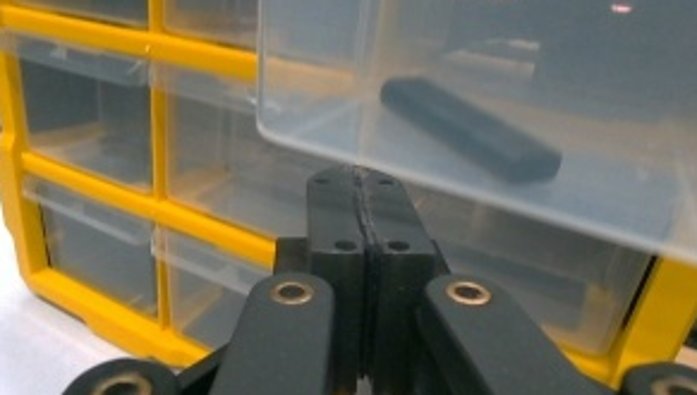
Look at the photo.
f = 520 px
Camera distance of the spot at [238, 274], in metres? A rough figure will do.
It's roughly 0.28 m from the lens.
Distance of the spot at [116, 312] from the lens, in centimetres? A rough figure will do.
Maybe 34 cm.
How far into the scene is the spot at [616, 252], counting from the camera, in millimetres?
Roughly 205 mm.
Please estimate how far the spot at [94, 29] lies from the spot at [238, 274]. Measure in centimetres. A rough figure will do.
~15 cm
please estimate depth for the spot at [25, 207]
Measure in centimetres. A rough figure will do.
The spot at [25, 207] sits about 35 cm away.
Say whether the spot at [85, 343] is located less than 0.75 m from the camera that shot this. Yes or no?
Yes.
